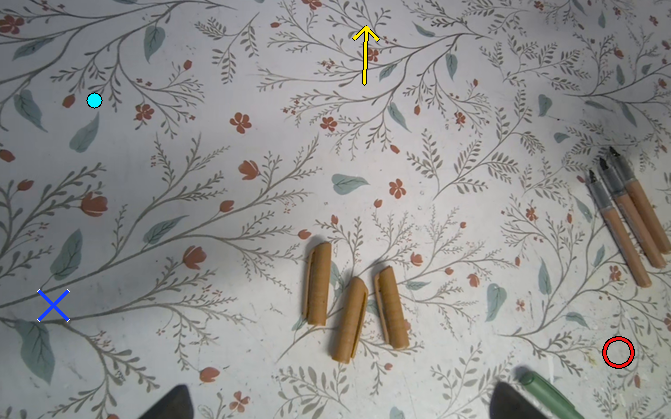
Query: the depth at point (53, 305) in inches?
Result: About 7.3in.
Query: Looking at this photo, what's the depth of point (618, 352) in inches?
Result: About 10.6in.
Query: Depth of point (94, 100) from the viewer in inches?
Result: About 9.0in.
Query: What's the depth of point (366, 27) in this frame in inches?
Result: About 12.3in.
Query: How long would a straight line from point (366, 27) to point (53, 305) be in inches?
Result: About 13.0in.
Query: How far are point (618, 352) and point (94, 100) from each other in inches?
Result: About 19.1in.
